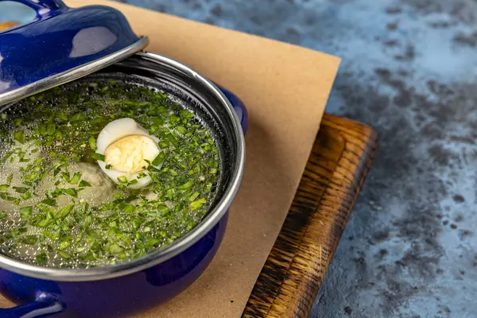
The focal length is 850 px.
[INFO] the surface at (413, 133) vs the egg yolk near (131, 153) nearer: The egg yolk near (131, 153).
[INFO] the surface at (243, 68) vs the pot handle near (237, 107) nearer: The pot handle near (237, 107).
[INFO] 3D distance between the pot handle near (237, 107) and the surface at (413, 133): 14.7 cm.
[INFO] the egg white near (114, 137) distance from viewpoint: 39.1 cm.
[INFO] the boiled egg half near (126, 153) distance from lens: 38.3 cm.
